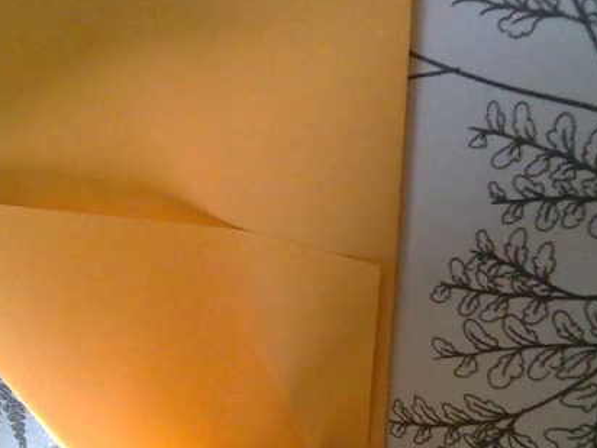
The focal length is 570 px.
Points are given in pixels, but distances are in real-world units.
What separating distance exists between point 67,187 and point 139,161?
17 mm

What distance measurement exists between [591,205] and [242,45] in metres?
0.051

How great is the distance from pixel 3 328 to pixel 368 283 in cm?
7.0

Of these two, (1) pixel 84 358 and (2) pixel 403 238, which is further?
(1) pixel 84 358

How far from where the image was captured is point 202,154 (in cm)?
8.9

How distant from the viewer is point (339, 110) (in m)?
0.078

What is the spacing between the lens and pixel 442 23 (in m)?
0.070

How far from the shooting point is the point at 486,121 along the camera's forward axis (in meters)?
0.069

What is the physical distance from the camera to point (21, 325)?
103 millimetres

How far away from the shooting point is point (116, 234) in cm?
9.6

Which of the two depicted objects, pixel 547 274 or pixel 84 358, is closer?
pixel 547 274

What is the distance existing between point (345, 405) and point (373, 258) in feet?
0.076

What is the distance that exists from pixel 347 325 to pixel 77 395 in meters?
0.058

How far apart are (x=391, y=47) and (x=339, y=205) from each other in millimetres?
22

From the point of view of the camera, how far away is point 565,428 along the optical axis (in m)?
0.068

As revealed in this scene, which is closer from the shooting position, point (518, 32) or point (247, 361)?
point (518, 32)

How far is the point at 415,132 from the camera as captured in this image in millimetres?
74

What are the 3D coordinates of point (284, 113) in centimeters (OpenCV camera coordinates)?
(-0.2, -1.6, 8.2)

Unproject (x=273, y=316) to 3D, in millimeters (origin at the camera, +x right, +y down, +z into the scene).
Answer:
(-4, 14, 87)

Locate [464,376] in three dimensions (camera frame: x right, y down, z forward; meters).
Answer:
(0.022, 0.020, 0.075)

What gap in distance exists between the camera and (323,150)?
0.080 meters
